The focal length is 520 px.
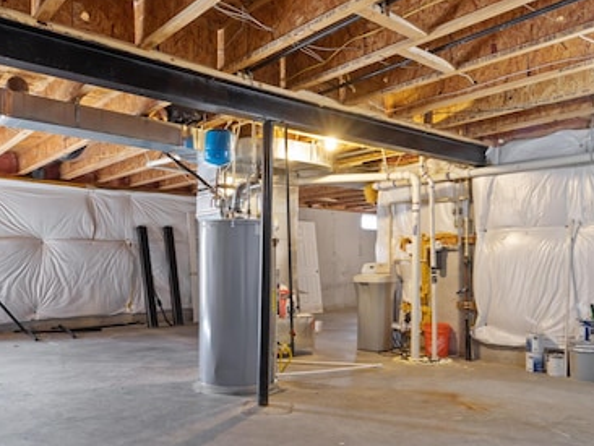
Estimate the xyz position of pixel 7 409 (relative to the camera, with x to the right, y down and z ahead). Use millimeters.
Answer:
(-2072, 1333, 3452)

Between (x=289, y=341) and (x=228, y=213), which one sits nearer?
(x=228, y=213)

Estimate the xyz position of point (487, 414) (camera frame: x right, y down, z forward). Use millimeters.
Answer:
(1308, 1327, 3521)

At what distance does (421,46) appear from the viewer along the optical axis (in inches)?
150

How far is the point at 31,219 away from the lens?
25.3 ft

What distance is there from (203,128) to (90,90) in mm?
1214

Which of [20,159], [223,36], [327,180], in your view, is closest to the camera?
[223,36]

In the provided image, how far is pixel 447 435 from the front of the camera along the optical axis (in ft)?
9.99

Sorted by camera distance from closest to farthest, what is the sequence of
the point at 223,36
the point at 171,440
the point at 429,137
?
the point at 171,440 < the point at 223,36 < the point at 429,137

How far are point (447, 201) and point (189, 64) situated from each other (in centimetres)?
380

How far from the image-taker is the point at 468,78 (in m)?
4.28

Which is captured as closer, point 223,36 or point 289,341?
point 223,36

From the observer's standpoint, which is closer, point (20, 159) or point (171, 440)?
point (171, 440)

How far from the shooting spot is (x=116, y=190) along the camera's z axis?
8.70 m

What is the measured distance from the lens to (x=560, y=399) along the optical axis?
3981 millimetres

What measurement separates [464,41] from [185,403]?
10.2 ft

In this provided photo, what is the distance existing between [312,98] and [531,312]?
3174 mm

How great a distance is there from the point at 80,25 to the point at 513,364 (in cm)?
497

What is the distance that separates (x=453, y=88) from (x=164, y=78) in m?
2.34

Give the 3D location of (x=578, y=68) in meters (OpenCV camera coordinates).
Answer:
(1.91, -1.03, 3.78)

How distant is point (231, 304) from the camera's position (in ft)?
13.2

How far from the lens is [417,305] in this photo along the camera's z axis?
551 cm

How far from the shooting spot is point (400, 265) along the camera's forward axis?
639 cm
